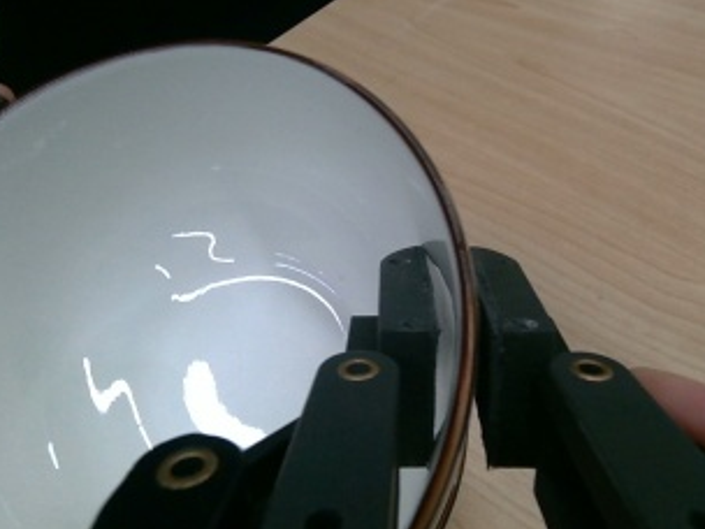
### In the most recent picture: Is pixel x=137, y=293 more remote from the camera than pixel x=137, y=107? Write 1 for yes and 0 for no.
1

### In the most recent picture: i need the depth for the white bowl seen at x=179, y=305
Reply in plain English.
It's roughly 17.7 cm from the lens.

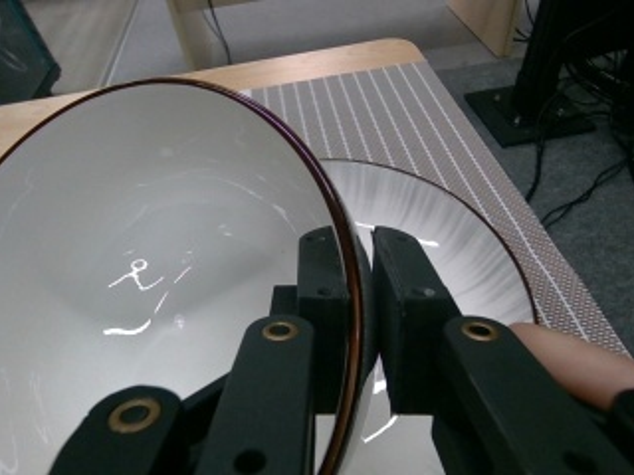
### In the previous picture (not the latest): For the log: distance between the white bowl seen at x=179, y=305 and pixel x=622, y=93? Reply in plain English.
Just about 26.1 cm.

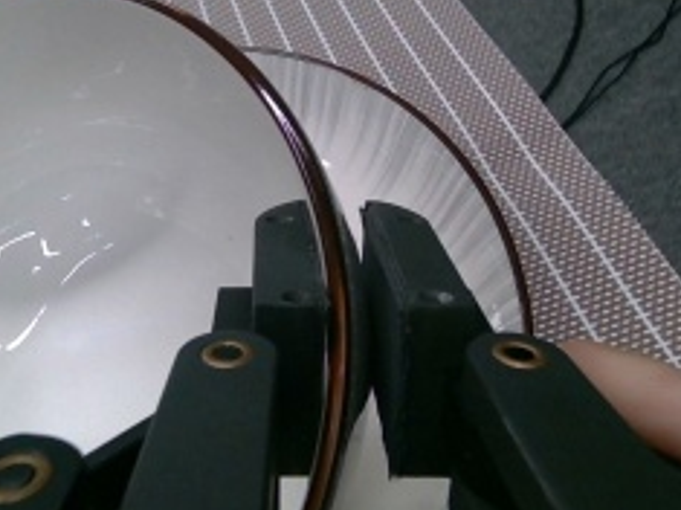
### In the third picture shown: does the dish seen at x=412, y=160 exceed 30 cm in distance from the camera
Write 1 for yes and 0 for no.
0

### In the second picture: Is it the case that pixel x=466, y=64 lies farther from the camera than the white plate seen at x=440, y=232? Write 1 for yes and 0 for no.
1

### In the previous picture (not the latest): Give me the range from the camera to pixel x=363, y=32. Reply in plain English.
Maybe 194.4 cm.

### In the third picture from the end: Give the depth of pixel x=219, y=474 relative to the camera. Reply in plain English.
5.7 cm, roughly.

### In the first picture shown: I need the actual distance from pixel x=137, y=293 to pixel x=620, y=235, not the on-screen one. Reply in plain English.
20.1 cm

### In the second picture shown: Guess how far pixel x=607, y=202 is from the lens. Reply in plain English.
112.4 cm.

